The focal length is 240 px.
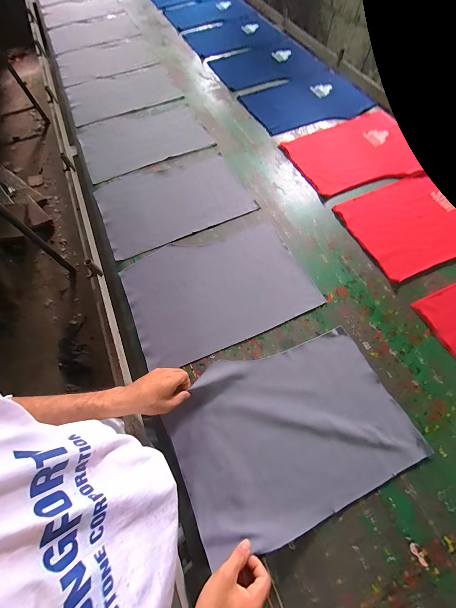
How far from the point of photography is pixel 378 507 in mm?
450

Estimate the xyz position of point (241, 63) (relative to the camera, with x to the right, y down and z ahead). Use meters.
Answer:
(0.064, -1.153, 1.127)

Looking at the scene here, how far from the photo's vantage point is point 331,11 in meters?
1.437

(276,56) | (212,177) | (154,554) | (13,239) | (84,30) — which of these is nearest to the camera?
(154,554)

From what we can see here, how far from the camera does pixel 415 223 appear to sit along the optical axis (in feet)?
2.329

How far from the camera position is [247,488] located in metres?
0.464

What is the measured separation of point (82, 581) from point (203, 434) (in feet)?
1.053

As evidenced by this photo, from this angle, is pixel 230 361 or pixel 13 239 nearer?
pixel 230 361

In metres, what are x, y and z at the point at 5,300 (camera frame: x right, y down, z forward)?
(-1.470, -0.024, 1.553)

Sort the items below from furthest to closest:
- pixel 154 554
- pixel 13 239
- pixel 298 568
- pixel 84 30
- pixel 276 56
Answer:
pixel 13 239 → pixel 84 30 → pixel 276 56 → pixel 298 568 → pixel 154 554

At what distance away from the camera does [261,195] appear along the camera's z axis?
0.789 metres

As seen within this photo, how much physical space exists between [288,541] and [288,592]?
0.086m

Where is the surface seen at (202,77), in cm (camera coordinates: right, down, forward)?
(-11.6, -105.2, 109.3)

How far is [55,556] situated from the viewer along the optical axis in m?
0.201

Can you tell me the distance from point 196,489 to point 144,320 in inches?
15.60

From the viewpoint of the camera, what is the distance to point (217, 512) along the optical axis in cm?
44.6

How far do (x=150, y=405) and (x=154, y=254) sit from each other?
442mm

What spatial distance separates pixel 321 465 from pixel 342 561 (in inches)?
5.84

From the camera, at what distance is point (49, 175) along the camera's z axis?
2123 millimetres

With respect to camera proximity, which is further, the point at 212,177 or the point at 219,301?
the point at 212,177

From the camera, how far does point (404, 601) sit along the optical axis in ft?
1.303

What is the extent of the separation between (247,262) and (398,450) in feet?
1.804
